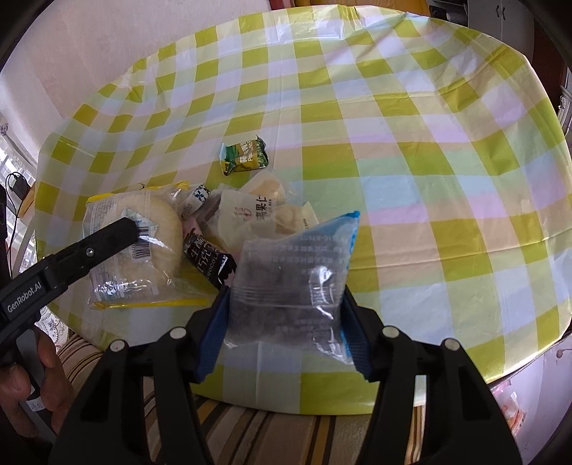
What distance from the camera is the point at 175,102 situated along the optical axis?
15.12 inches

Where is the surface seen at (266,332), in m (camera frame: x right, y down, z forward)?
(-0.009, 0.043, 0.091)

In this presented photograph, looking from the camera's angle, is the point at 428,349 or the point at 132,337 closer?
the point at 428,349

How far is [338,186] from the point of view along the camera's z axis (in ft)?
0.661

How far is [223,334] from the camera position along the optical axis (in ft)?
0.294

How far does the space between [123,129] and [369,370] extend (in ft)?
1.909

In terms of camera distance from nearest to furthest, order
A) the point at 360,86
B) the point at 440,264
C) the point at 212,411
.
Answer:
1. the point at 212,411
2. the point at 440,264
3. the point at 360,86

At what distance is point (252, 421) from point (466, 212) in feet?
0.830

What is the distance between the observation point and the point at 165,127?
364 millimetres

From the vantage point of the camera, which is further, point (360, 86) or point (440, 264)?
point (360, 86)

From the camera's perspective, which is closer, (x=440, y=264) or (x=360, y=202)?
(x=440, y=264)

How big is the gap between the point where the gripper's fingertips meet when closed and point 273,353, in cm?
4.9

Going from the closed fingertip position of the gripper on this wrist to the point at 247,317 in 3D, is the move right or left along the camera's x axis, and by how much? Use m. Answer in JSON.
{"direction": "left", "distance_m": 0.018}

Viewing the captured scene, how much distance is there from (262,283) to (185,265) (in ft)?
0.378

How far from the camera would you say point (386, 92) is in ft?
0.849

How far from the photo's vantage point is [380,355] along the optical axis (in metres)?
0.065

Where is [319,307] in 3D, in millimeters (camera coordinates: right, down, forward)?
(14, 30, 90)

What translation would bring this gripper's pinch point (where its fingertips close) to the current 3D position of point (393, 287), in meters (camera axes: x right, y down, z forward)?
(0.079, 0.002, 0.016)

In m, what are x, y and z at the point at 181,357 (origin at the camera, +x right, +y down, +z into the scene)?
(-0.036, 0.043, 0.063)

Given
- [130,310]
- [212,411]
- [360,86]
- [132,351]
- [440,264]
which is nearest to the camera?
[132,351]

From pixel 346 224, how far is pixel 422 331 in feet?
0.342

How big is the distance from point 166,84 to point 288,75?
0.992 ft

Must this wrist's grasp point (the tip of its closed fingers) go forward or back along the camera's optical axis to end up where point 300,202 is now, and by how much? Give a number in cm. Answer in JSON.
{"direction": "forward", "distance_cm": 7.0}

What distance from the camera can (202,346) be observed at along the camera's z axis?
0.067 m

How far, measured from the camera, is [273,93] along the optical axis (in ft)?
1.074

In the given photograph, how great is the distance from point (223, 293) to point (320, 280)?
0.151 ft

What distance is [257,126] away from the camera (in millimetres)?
285
